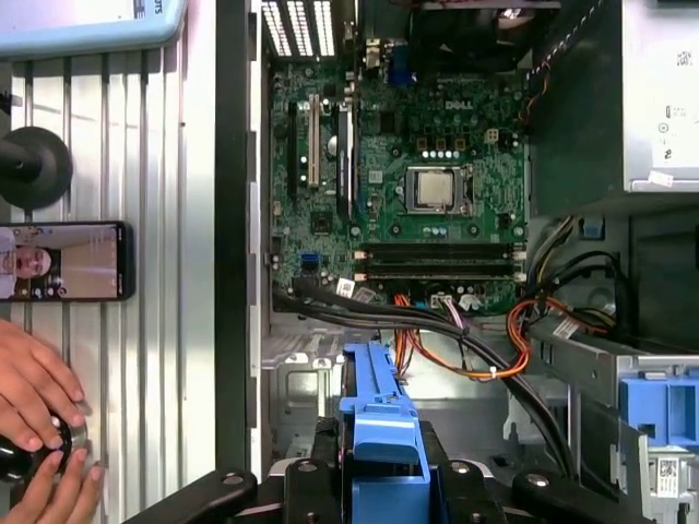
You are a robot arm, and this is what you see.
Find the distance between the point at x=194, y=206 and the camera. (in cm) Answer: 43 cm.
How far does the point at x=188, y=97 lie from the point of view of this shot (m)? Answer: It's 0.43 m away.
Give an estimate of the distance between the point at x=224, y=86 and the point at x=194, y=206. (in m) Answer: Around 0.20 m, point to point.
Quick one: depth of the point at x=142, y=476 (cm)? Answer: Around 43 cm.
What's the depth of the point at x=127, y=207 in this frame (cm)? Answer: 43 cm.
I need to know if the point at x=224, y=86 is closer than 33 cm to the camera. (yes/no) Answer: yes
